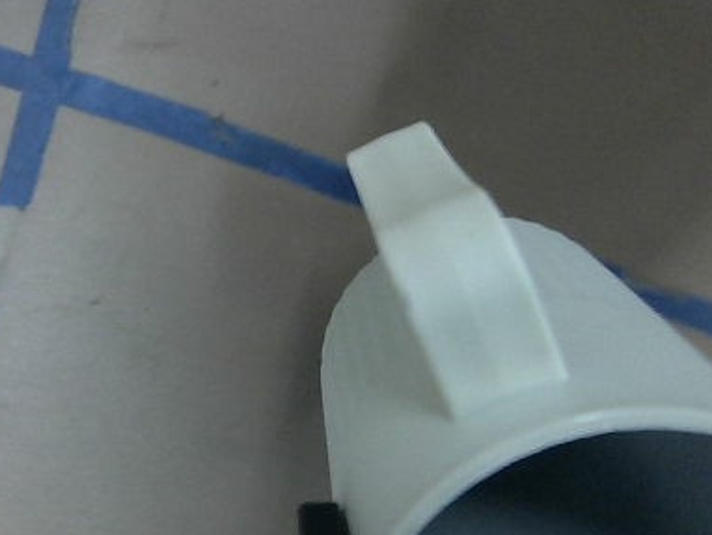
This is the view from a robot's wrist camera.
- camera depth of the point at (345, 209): 247 mm.
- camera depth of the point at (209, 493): 276 mm.
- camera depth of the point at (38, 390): 255 mm.
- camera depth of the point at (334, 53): 230 mm.
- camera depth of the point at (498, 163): 248 mm.
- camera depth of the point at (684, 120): 251 mm.
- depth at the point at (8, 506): 268 mm.
